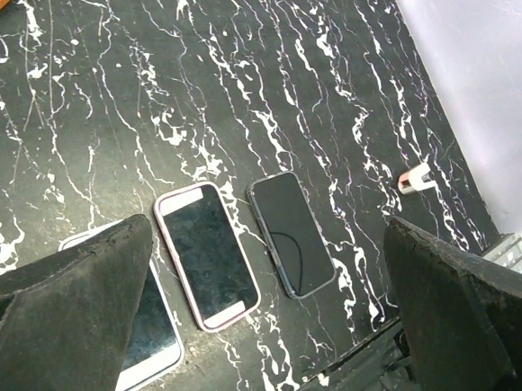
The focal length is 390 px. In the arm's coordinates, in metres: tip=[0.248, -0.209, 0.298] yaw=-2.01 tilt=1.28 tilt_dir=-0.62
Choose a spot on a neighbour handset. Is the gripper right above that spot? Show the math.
Neighbour handset: pixel (154, 350)
Spot straight below the gripper: (121, 281)
Error right in the picture ≈ 0.036 m
Error up in the picture ≈ -0.062 m
Picture right, in the arm's axes = (cos(yaw), sin(yaw)) = (cos(-2.01), sin(-2.01)) = (-0.425, -0.905)
Picture up, in the arm's axes = (-sin(yaw), cos(yaw)) = (0.905, -0.425)
Move = error right * picture right + error up * picture up = 0.036 * (-0.425, -0.905) + (-0.062) * (0.905, -0.425) = (-0.071, -0.006) m
New position = tip + move = (0.248, -0.209) + (-0.071, -0.006) = (0.177, -0.215) m
Distance to move = sqrt((-0.071)^2 + (-0.006)^2) = 0.071 m
Lined up (within 0.02 m)? 0.071 >= 0.02, so no
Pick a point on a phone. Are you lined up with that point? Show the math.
Phone: pixel (204, 246)
Spot straight below the gripper: (121, 281)
Error right in the picture ≈ 0.078 m
Error up in the picture ≈ 0.039 m
Picture right, in the arm's axes = (cos(yaw), sin(yaw)) = (cos(-2.01), sin(-2.01)) = (-0.425, -0.905)
Picture up, in the arm's axes = (-sin(yaw), cos(yaw)) = (0.905, -0.425)
Move = error right * picture right + error up * picture up = 0.078 * (-0.425, -0.905) + 0.039 * (0.905, -0.425) = (0.002, -0.087) m
New position = tip + move = (0.248, -0.209) + (0.002, -0.087) = (0.250, -0.296) m
Distance to move = sqrt(0.002^2 + (-0.087)^2) = 0.087 m
Lined up (within 0.02 m)? 0.087 >= 0.02, so no
